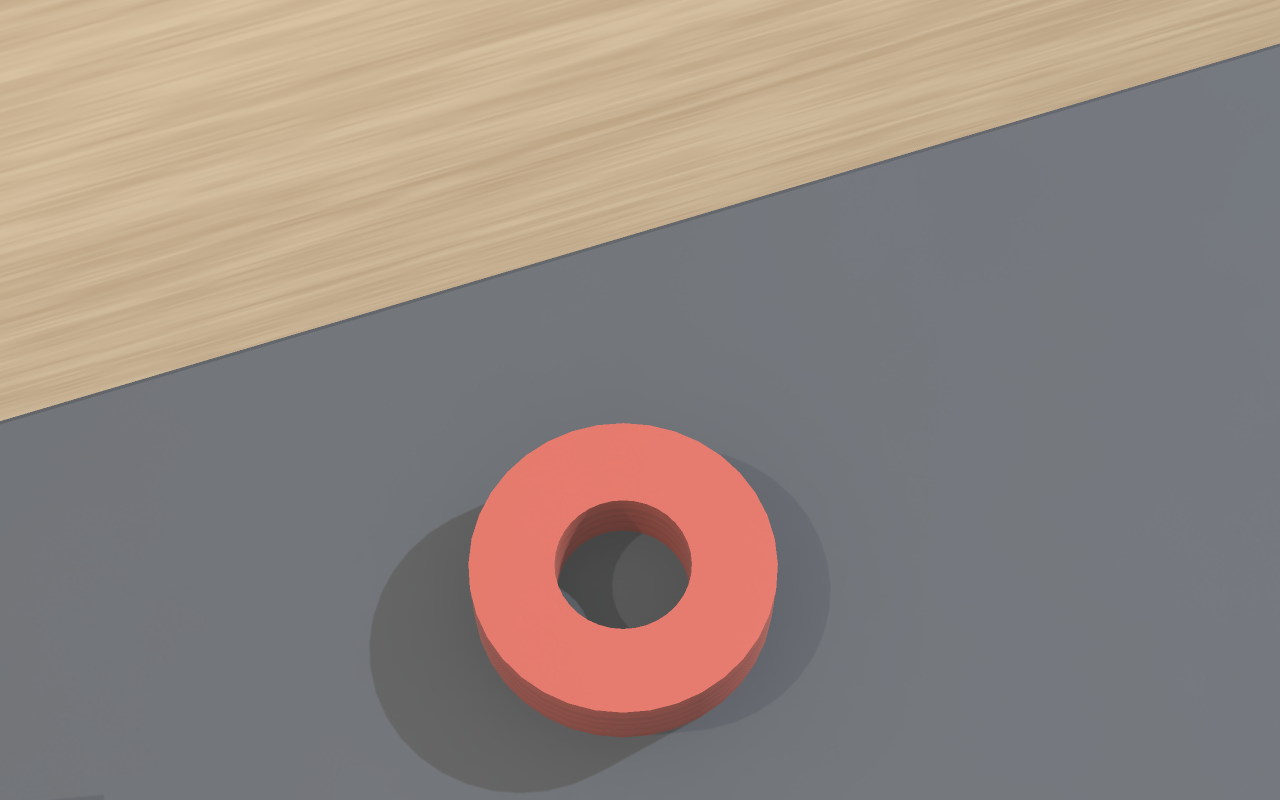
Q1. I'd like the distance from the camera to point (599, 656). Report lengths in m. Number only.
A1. 0.535

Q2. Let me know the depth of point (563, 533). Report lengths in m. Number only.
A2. 0.548

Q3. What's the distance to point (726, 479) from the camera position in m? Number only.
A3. 0.554

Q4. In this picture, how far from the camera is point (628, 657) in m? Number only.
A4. 0.535

